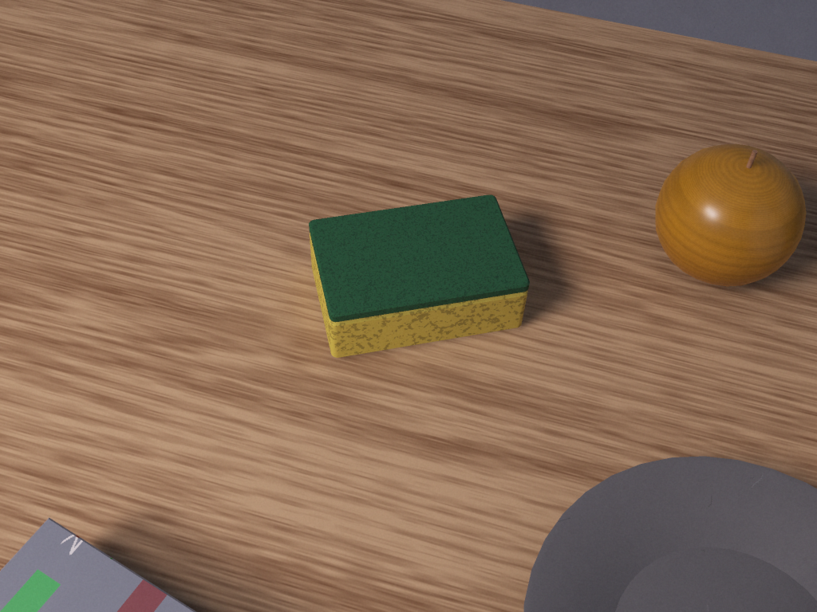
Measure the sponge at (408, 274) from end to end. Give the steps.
Physical size ≈ 10.1 cm
Edges: (317, 290), (518, 256)
Size in the image = √((518 − 317)² + (290 − 256)²) = 204 px
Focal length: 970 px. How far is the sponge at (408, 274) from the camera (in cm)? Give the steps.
Distance from the camera = focal length × physical size ÷ size in the image = 970 × 10.1 ÷ 204 = 48.0 cm
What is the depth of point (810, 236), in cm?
55.0
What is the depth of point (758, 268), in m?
0.49
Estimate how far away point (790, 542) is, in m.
0.42
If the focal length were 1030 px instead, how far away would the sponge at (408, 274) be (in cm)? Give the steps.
Distance from the camera = focal length × physical size ÷ size in the image = 1030 × 10.1 ÷ 204 = 51.0 cm
